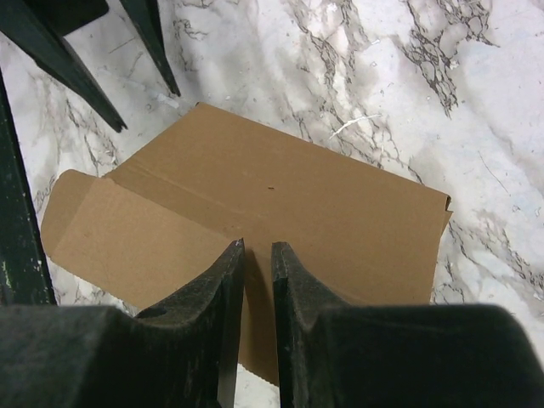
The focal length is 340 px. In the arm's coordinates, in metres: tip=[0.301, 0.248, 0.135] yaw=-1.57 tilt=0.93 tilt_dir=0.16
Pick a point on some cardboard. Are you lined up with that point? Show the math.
Cardboard: at (222, 178)
Where the gripper would land if lowered straight down: (262, 245)
Gap right in the picture ~ -0.027 m
Gap up in the picture ~ 0.035 m
Picture right, in the arm's axes = (cos(yaw), sin(yaw)) = (cos(-1.57), sin(-1.57)) = (0.001, -1.000)
Picture up, in the arm's axes = (-sin(yaw), cos(yaw)) = (1.000, 0.001)
Move = gap right * picture right + gap up * picture up = -0.027 * (0.001, -1.000) + 0.035 * (1.000, 0.001) = (0.035, 0.027) m
Target = tip + move = (0.301, 0.248) + (0.035, 0.027) = (0.336, 0.275) m
Length of the move = sqrt(0.035**2 + 0.027**2) = 0.044 m
Lined up (within 0.02 m)? 0.044 >= 0.02, so no
